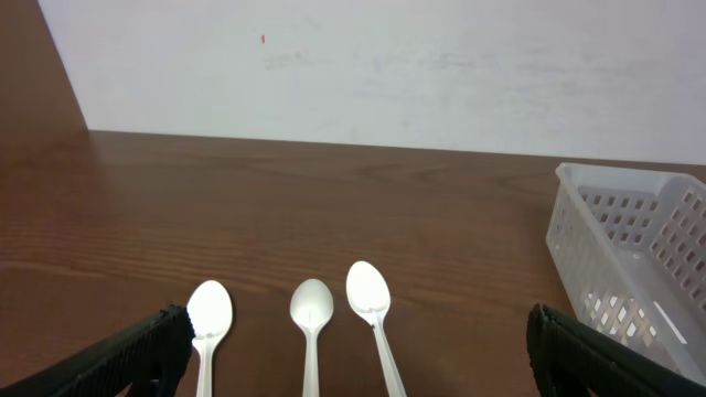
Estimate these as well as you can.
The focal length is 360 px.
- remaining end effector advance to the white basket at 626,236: 0.26m
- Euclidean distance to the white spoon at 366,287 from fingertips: 0.23m
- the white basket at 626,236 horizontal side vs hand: right
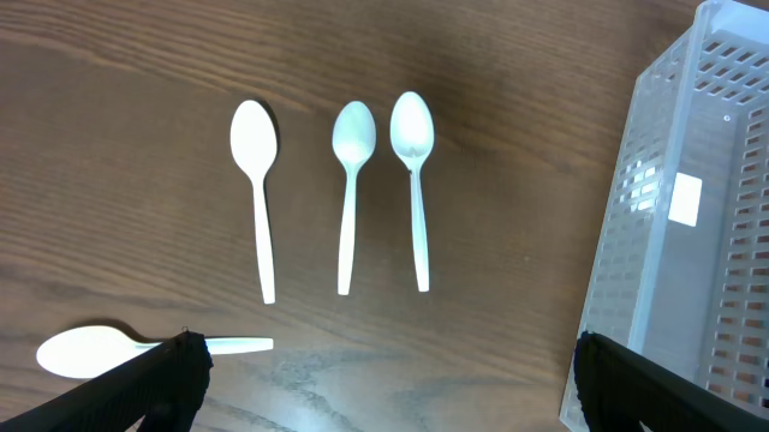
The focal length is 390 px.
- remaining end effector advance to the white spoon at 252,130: 0.26m
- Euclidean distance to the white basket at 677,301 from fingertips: 0.34m
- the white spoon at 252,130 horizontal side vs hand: left
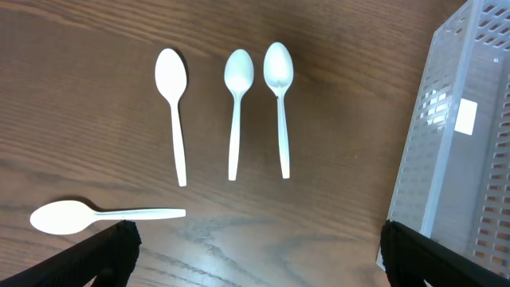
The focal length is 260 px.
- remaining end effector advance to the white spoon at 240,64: 0.27m
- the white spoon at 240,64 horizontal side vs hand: left
